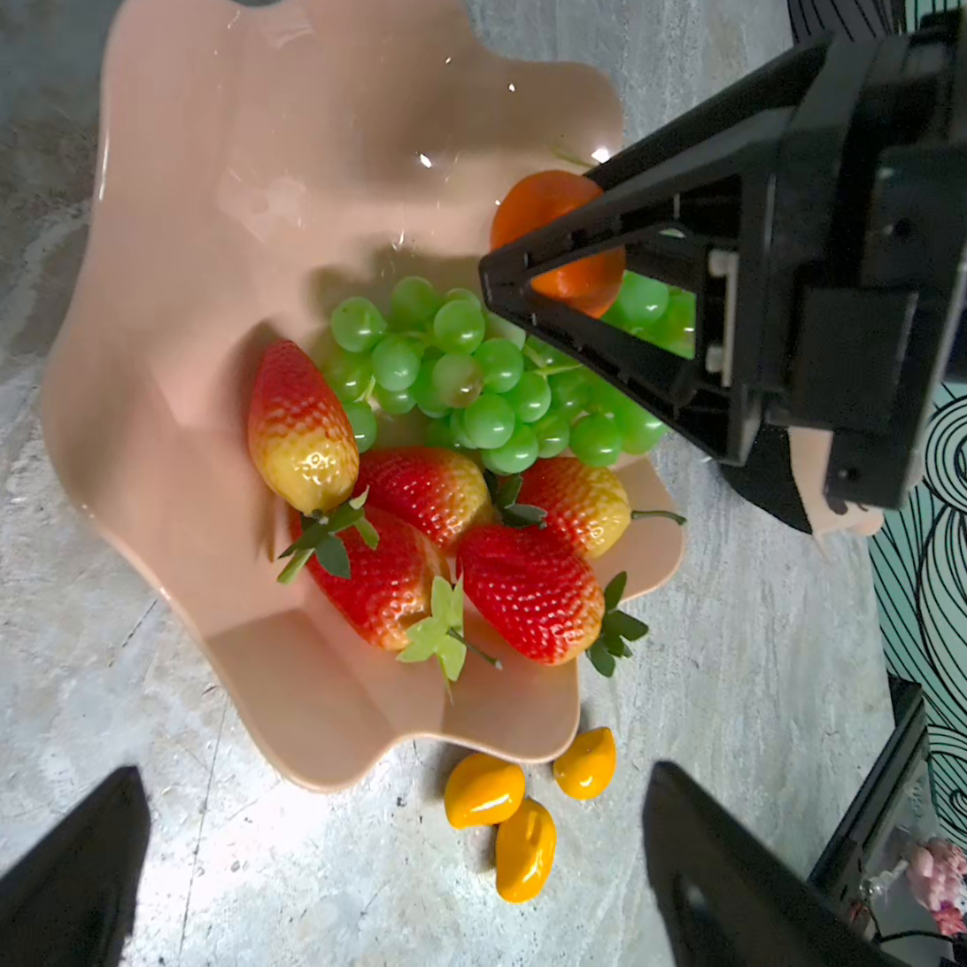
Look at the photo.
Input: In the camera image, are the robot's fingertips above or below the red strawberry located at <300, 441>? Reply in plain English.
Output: In the camera image, the robot's fingertips are below the red strawberry located at <300, 441>.
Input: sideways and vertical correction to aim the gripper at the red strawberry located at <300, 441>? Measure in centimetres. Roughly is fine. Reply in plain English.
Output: You point straight at the red strawberry located at <300, 441> after moving 3 centimetres left and 1 centimetre up.
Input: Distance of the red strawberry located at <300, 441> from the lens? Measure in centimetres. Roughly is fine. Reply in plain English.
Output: The red strawberry located at <300, 441> sits 18 centimetres from the camera.
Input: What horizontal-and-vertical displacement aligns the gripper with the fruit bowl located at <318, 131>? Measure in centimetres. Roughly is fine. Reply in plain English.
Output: The gripper is lined up with the fruit bowl located at <318, 131> once it moves 3 centimetres left and 9 centimetres up.
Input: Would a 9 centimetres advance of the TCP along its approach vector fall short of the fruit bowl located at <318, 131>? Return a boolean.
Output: True
